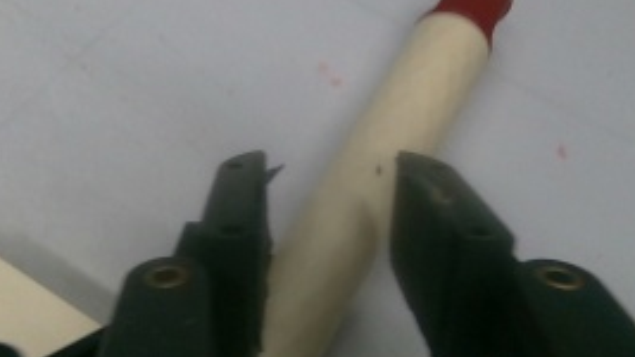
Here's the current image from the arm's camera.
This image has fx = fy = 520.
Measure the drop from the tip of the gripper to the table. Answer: about 0.022 m
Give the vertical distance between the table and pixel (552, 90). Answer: about 0.000 m
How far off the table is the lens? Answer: about 0.123 m
